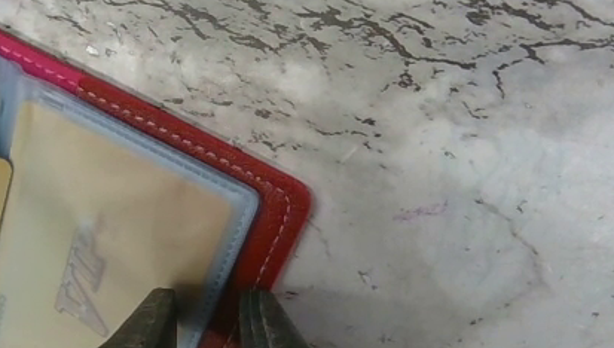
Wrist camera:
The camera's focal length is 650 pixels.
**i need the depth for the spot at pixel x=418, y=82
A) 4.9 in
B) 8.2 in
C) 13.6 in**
A

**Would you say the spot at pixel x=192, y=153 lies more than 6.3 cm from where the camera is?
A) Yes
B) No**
A

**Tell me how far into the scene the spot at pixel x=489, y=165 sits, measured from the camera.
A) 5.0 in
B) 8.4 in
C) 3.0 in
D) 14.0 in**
A

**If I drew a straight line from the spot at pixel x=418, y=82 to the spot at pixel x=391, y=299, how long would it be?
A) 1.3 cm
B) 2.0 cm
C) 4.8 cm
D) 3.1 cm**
C

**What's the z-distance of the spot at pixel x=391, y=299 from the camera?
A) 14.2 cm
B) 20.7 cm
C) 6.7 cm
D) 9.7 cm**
A

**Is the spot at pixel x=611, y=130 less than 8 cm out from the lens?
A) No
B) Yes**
A

